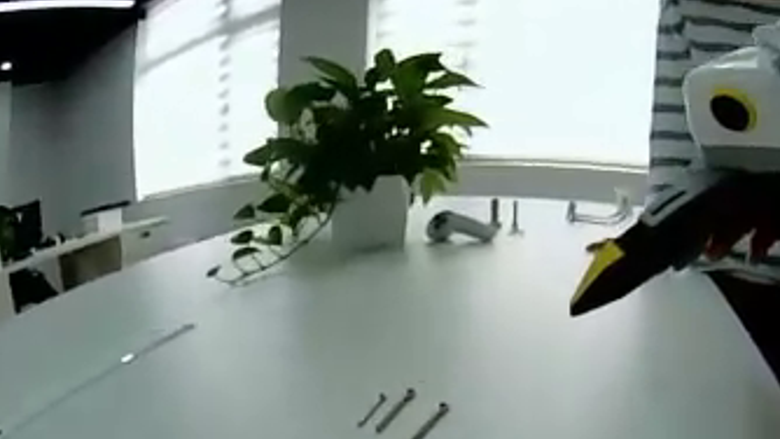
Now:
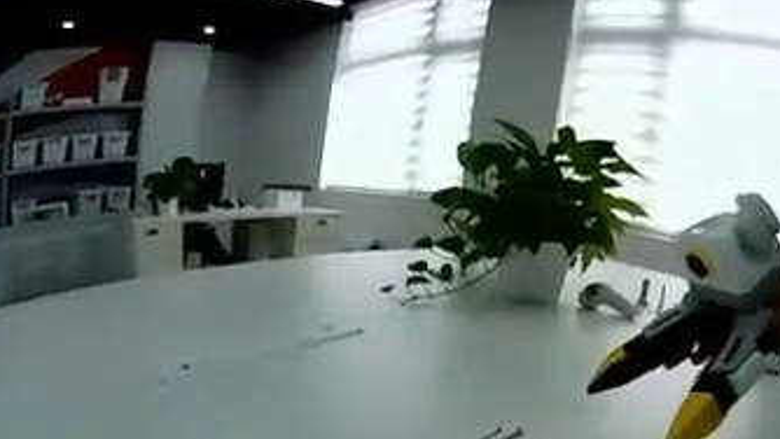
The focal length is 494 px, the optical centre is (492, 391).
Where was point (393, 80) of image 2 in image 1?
[194, 69]
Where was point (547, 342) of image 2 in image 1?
[405, 284]
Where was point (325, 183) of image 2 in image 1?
[142, 193]
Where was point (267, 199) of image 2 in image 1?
[87, 226]
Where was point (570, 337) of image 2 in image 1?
[429, 273]
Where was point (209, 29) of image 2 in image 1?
[6, 65]
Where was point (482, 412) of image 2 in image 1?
[356, 381]
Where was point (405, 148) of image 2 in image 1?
[215, 135]
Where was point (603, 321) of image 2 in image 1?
[461, 249]
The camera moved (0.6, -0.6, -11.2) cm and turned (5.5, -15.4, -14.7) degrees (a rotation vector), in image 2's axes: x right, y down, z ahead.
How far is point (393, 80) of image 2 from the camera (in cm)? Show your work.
In image 1: (194, 69)
Lens distortion: too large to triangulate
Depth by eye ≈ 328.7 cm
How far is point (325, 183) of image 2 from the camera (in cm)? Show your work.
In image 1: (142, 193)
Lens distortion: too large to triangulate
Depth by eye ≈ 396.3 cm
